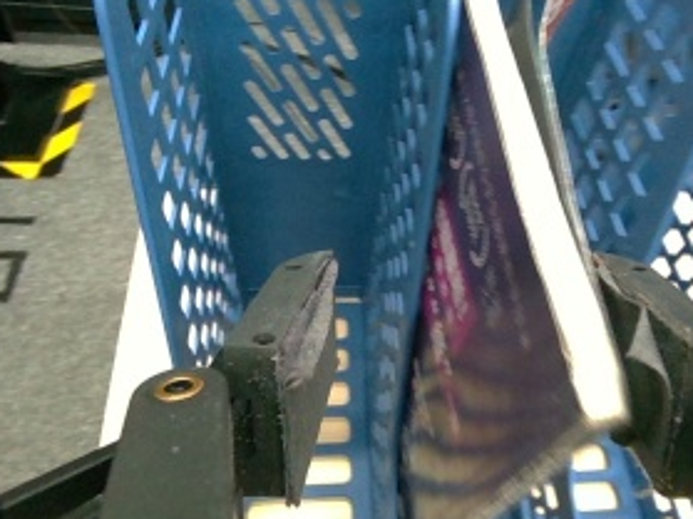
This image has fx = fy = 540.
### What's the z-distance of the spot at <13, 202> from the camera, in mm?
1261 mm

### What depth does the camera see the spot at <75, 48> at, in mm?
1572 mm

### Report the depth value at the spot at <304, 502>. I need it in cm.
31.8 cm

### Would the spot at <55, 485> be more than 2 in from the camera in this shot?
Yes

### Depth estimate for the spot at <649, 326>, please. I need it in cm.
7.7 cm

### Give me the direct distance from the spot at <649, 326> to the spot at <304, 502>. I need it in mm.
284 mm

